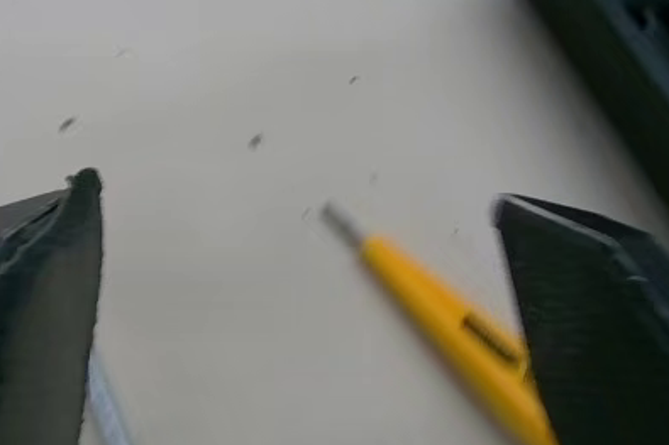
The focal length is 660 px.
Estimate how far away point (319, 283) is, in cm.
16.5
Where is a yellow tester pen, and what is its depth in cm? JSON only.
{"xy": [490, 359], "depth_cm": 14.8}
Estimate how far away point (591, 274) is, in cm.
7.3
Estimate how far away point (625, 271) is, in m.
0.068
